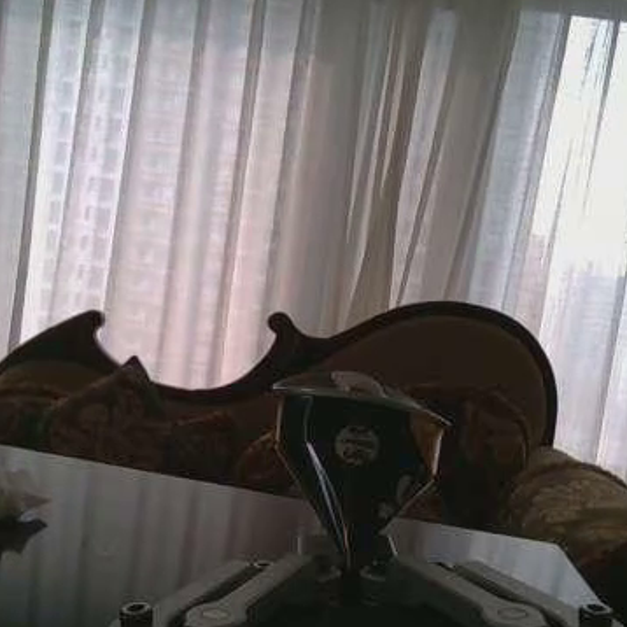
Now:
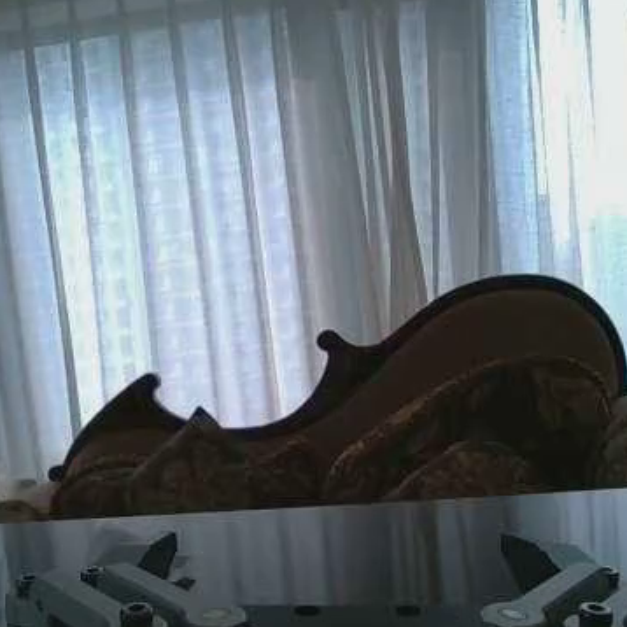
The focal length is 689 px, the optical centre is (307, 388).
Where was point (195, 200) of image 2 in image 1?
[186, 150]
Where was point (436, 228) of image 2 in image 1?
[415, 240]
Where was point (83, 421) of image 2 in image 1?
[19, 341]
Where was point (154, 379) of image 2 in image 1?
[100, 317]
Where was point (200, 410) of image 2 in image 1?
[135, 359]
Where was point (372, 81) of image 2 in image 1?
[389, 79]
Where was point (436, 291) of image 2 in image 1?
[399, 301]
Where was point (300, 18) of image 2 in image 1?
out of view
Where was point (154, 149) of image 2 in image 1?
[158, 88]
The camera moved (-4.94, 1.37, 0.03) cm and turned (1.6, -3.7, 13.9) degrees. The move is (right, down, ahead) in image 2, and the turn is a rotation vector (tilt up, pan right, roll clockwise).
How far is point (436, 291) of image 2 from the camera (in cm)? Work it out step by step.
In image 1: (399, 301)
Lens distortion: small
With the camera's turn undone = (399, 301) rotated by (-1.6, 3.7, -13.9) degrees = (422, 295)
Disparity in x = 422 - 436 = -14 px
Pixels from centre = 422 - 307 = 115 px
Depth = (focal length * move right - pixels from centre * move ahead) / disparity = (689 * (-4.94) - 115 * 0.03) / (-14) = (-3403.66 - 3.45) / (-14) = -3407.11 / (-14) = 243.4 cm
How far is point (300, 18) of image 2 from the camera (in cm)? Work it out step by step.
In image 1: out of view, so can't triangulate
Estimated depth ~ 244.1 cm
